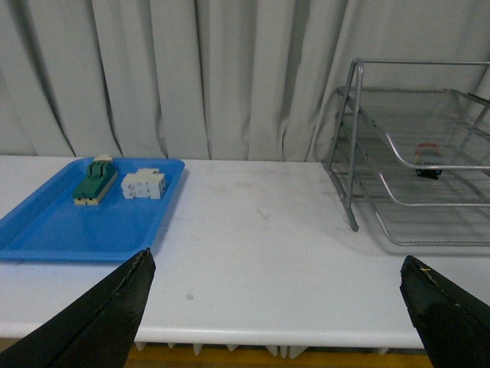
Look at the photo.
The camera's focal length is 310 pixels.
Width across the green-topped block seen at <95, 181>, please.
A) 0.034 meters
B) 0.054 meters
B)
What gripper opening do I need for the white block seen at <144, 185>?
A) 0.246 meters
B) 0.048 meters
C) 0.083 meters
D) 0.143 meters
C)
Say the depth of the white block seen at <144, 185>.
A) 0.587 meters
B) 2.605 meters
C) 0.278 meters
D) 1.236 meters
A)
How far is the blue tray seen at <70, 221> to the green-topped block seen at <95, 181>?
A) 0.215 meters
B) 0.099 meters
B)
please estimate depth for the green-topped block seen at <95, 181>
A) 0.607 meters
B) 0.346 meters
A)
